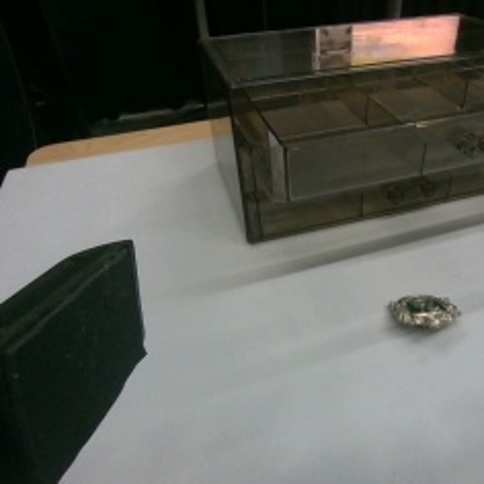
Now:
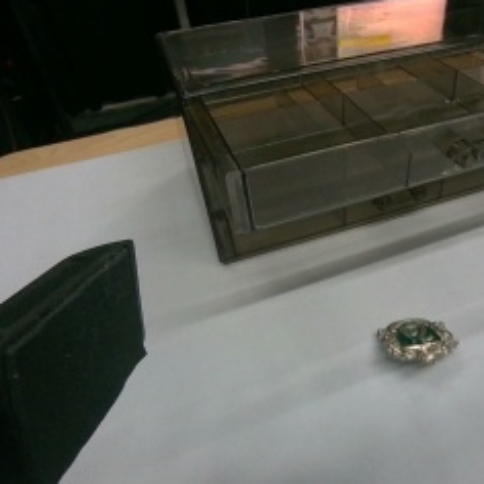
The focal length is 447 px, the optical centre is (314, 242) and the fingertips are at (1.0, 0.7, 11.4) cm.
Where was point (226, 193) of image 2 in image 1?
[267, 167]
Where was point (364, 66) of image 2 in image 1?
[386, 73]
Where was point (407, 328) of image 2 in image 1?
[416, 301]
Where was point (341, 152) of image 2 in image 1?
[366, 138]
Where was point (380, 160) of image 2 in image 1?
[399, 148]
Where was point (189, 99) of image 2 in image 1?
[234, 90]
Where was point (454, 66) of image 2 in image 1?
[465, 78]
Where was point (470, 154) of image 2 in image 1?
[477, 147]
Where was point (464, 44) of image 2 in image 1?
[476, 57]
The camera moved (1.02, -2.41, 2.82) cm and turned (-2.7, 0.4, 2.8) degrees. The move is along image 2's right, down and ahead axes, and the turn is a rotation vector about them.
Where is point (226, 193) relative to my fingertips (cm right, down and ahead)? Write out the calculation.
Same point in image 1: (267, 167)
Lens distortion: small
With the camera's turn undone = (267, 167) rotated by (2.7, -0.4, -2.8) degrees = (259, 148)
Disparity in y = 148 - 193 = -45 px
Pixels from centre = 148 - 242 = -94 px
Depth = (focal length * move down - pixels from centre * move ahead) / disparity = (447 * (-2.41) - (-94) * 2.82) / (-45) = (-1077.27 - (-265.08)) / (-45) = -812.19 / (-45) = 18.0 cm
Right of the camera = (x - centre x) * depth / focal length = (226 - 314) * 18.0 / 447 = -3.5 cm
Down from the camera = (y - centre y) * depth / focal length = (193 - 242) * 18.0 / 447 = -2.0 cm
Offset = (right, down, depth) - fingertips = (-3.5, -2.0, 18.0) - (1.0, 0.7, 11.4) = (-4.5, -2.7, 6.6) cm
Would the fingertips close on that exact spot? no
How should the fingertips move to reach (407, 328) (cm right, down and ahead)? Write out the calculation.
Same point in image 1: (416, 301)
Lens distortion: small
With the camera's turn undone = (416, 301) rotated by (2.7, -0.4, -2.8) degrees = (414, 275)
Disparity in y = 275 - 328 = -53 px
Pixels from centre = 275 - 242 = 33 px
Depth = (focal length * move down - pixels from centre * move ahead) / disparity = (447 * (-2.41) - 33 * 2.82) / (-53) = (-1077.27 - 93.06) / (-53) = -1170.33 / (-53) = 22.1 cm
Right of the camera = (x - centre x) * depth / focal length = (407 - 314) * 22.1 / 447 = 4.6 cm
Down from the camera = (y - centre y) * depth / focal length = (328 - 242) * 22.1 / 447 = 4.3 cm
Offset = (right, down, depth) - fingertips = (4.6, 4.3, 22.1) - (1.0, 0.7, 11.4) = (3.6, 3.6, 10.7) cm
Would the fingertips close on that exact spot? no
